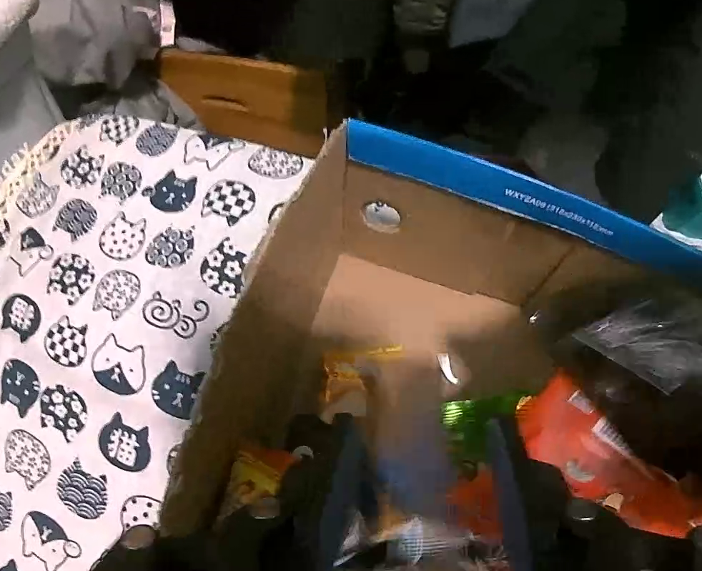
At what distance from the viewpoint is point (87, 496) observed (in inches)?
8.57

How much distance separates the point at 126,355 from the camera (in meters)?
0.260

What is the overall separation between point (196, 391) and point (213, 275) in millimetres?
76

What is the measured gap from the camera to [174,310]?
275mm

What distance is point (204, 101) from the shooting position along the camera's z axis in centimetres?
72.1

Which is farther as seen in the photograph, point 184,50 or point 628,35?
point 184,50

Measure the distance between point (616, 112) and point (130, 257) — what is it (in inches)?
19.66

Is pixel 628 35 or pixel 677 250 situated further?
pixel 628 35

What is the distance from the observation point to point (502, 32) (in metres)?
0.424

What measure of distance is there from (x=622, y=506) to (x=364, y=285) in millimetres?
204

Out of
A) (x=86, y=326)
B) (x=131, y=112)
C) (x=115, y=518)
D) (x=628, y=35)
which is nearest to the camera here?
(x=115, y=518)

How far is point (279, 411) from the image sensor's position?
0.730ft

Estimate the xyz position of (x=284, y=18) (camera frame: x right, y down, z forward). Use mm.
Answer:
(-124, -432, 617)

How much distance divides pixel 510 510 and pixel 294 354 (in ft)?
0.552

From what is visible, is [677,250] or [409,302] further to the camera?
[409,302]

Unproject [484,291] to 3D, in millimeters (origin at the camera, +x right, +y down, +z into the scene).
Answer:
(86, 4, 276)

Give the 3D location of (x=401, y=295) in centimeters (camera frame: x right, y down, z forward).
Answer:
(3.2, 0.6, 28.1)

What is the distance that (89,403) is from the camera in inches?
9.62

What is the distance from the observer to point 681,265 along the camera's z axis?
7.29 inches

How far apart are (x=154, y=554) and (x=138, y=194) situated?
0.304m

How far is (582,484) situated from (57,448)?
0.973ft

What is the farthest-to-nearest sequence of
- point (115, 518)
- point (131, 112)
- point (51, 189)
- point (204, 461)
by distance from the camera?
point (131, 112), point (51, 189), point (115, 518), point (204, 461)

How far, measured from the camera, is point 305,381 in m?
0.249
